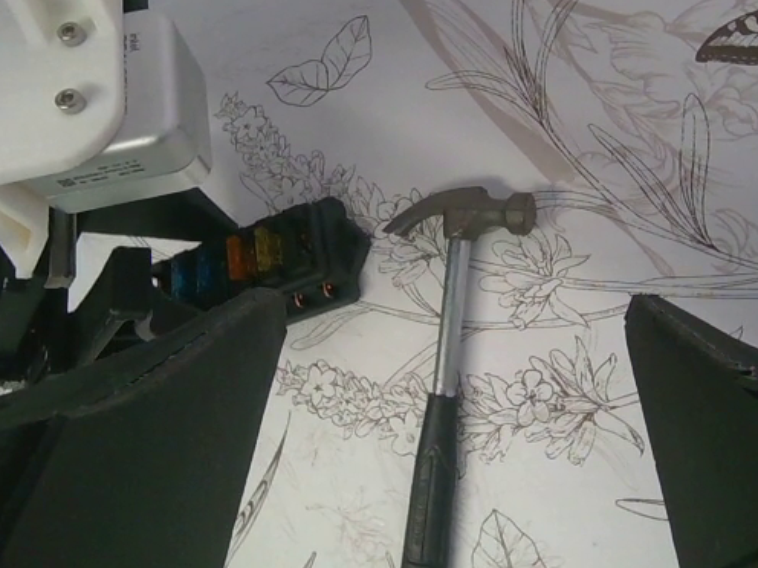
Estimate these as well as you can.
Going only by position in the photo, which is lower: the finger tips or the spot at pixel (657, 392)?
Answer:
the spot at pixel (657, 392)
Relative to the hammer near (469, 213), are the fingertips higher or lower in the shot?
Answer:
lower
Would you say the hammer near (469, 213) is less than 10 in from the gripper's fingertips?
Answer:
yes
